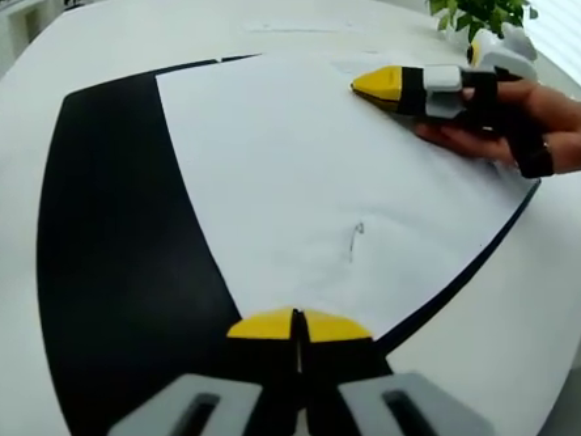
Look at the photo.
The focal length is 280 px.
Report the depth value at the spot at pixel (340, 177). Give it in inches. 7.2 in, roughly.
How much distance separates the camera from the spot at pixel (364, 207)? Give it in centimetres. It's about 17.0 cm away.
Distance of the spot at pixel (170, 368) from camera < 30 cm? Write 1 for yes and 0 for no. 1
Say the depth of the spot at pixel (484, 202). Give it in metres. Maybe 0.188 m.
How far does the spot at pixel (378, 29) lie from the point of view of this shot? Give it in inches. 20.0 in or so.
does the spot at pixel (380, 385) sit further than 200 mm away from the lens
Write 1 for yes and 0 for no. 0
